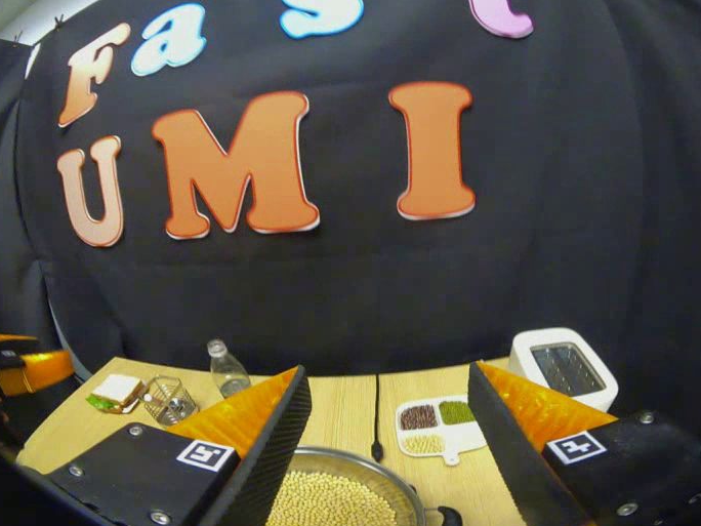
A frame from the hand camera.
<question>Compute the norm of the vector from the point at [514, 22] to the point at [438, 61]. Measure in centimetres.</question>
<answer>Approximately 18.9 cm.</answer>
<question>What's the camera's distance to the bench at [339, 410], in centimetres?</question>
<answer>Approximately 61.4 cm.</answer>
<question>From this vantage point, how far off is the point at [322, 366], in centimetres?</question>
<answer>Approximately 72.3 cm.</answer>
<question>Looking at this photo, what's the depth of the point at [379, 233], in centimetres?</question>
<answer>Approximately 56.5 cm.</answer>
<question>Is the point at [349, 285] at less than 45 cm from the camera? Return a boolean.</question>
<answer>False</answer>
